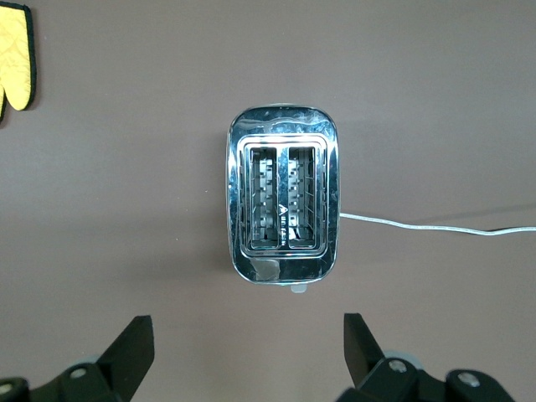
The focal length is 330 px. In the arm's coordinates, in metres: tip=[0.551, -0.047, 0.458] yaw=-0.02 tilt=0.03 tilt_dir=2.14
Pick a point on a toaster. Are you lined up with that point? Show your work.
Toaster: pixel (282, 206)
Spot straight below the gripper: (264, 224)
Offset right in the image ≈ 0.025 m
Offset up in the image ≈ 0.029 m
Image right, in the arm's axes = (cos(yaw), sin(yaw)) = (cos(-0.02), sin(-0.02)) = (1.000, -0.020)
Image up, in the arm's axes = (-sin(yaw), cos(yaw)) = (0.020, 1.000)
Move = offset right × image right + offset up × image up = 0.025 × (1.000, -0.020) + 0.029 × (0.020, 1.000) = (0.026, 0.029) m
New position = tip + move = (0.551, -0.047) + (0.026, 0.029) = (0.577, -0.018) m
Distance to move = √(0.026² + 0.029²) = 0.039 m
Lined up (within 0.02 m)? 0.039 ≥ 0.02, so no
